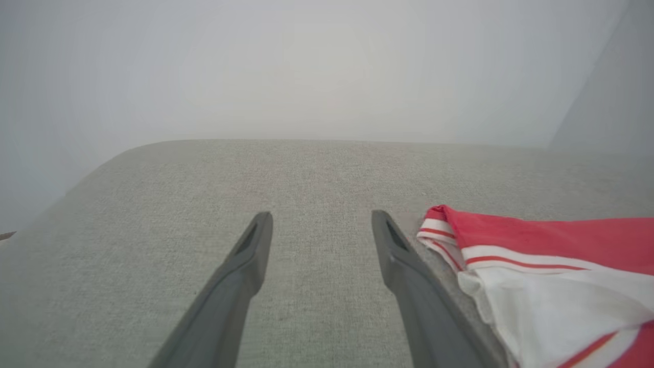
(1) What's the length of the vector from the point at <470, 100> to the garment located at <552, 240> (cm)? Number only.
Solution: 47.1
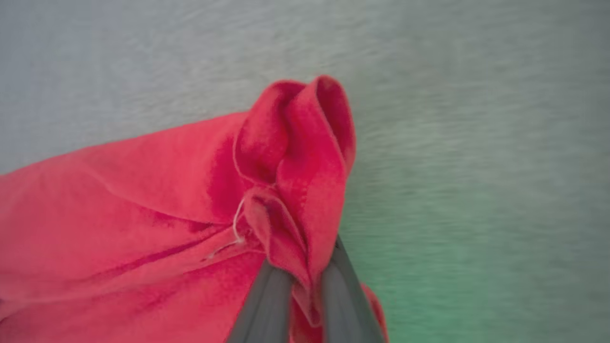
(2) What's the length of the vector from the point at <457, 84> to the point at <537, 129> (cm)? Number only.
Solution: 3.8
